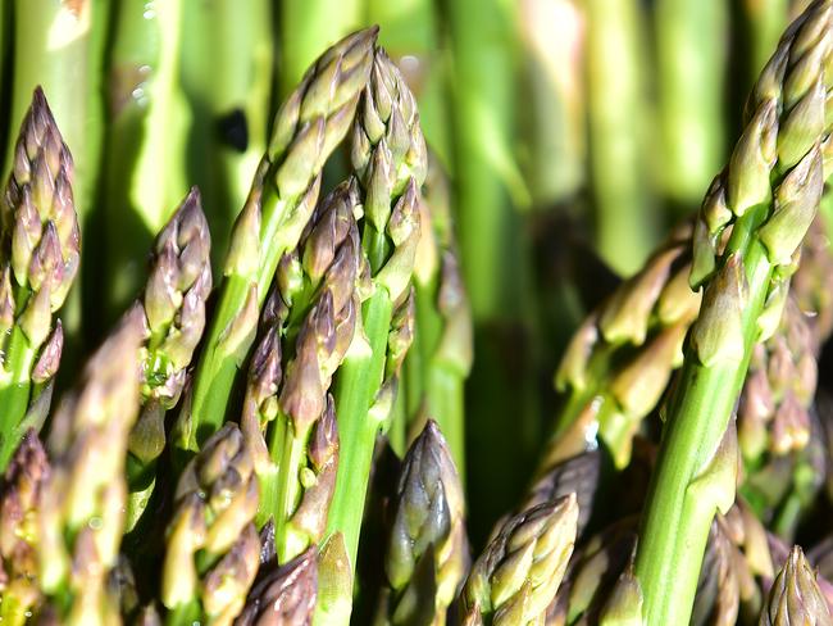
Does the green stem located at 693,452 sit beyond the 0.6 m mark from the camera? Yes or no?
No
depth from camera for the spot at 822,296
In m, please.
Around 0.391 m
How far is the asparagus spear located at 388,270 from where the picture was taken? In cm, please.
Around 29.6 cm
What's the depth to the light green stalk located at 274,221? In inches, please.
Around 11.8 in
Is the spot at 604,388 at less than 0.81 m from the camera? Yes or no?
Yes
